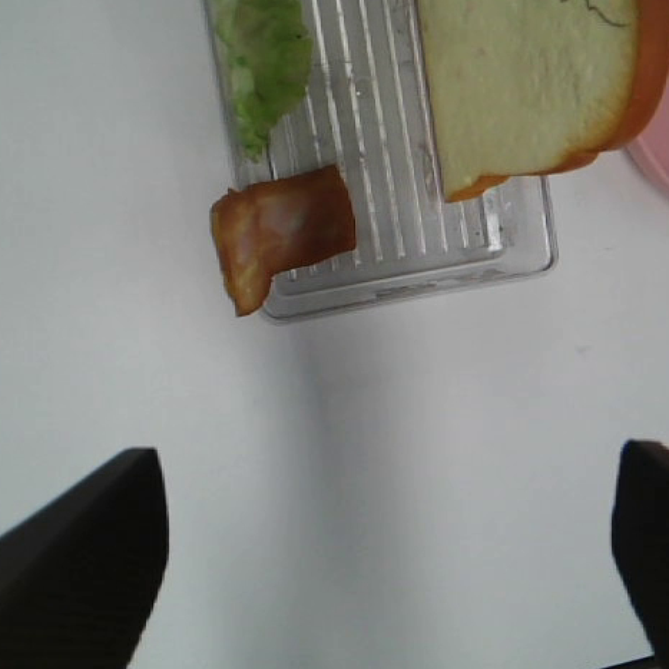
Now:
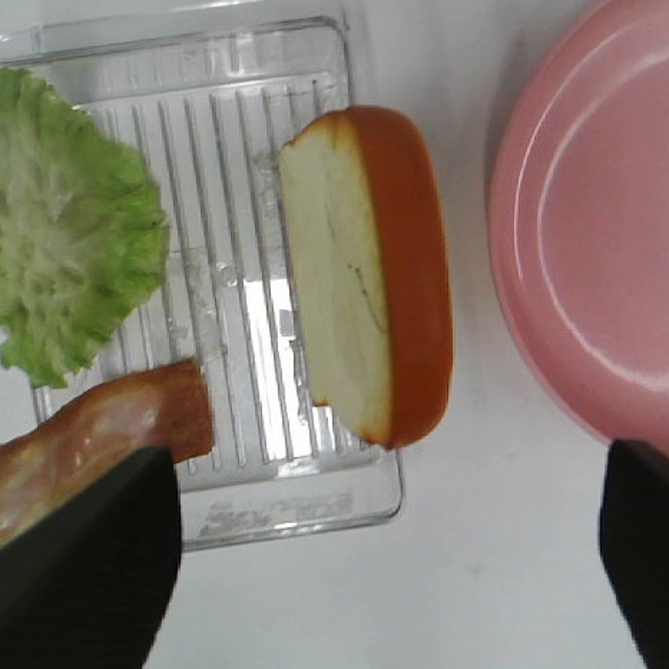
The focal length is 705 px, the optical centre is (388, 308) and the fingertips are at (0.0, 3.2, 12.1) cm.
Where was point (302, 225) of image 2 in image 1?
[457, 18]
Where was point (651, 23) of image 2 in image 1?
out of view
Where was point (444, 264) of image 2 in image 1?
out of view
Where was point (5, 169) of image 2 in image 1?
out of view
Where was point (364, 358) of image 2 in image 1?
[581, 75]
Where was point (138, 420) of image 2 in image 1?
[286, 222]
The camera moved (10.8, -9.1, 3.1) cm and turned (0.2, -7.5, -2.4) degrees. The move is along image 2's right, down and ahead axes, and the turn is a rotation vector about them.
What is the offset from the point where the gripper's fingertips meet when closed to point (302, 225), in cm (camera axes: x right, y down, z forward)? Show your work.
Same point in image 1: (457, 18)
Lens distortion: small
Corrected for the turn = (457, 18) rotated by (-0.2, 7.5, 2.4) degrees = (564, 19)
Shift in x = 564 − 302 = 262 px
Pixels from centre = 564 − 388 = 176 px
Depth = (focal length × move right − pixels from centre × move ahead) / shift = (705 × 10.8 − 176 × 3.1) / 262 = (7614 − 545.6) / 262 = 7068.4 / 262 = 27.0 cm
Right of the camera = (x − centre x) × depth / focal length = (302 − 388) × 27.0 / 705 = -3.3 cm
Down from the camera = (y − centre y) × depth / focal length = (225 − 308) × 27.0 / 705 = -3.2 cm
Offset = (right, down, depth) − fingertips = (-3.3, -3.2, 27.0) − (0.0, 3.2, 12.1) = (-3.3, -6.4, 14.9) cm
Between the fingers? no
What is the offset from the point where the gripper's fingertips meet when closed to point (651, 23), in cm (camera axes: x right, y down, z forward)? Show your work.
Same point in image 1: out of view, so can't triangulate
Depth ≈ 29.4 cm
Right of the camera ≈ 10.8 cm
Down from the camera ≈ -11.7 cm
Offset = (right, down, depth) − fingertips = (10.8, -11.7, 29.4) − (0.0, 3.2, 12.1) = (10.8, -14.9, 17.3) cm
Between the fingers? no
